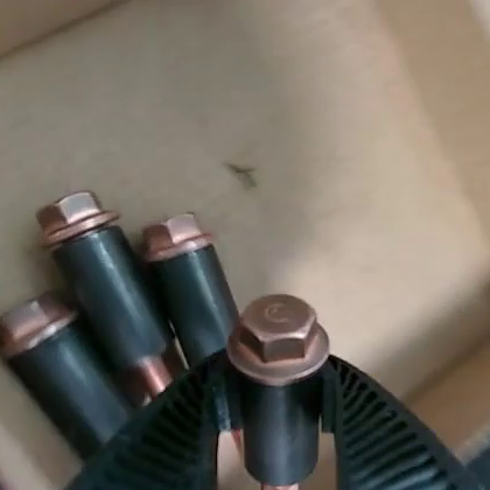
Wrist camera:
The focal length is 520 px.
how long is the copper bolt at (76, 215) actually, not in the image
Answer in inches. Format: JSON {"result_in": 0.7}
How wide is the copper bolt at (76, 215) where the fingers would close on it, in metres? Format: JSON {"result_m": 0.012}
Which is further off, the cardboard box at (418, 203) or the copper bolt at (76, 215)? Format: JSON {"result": "cardboard box"}
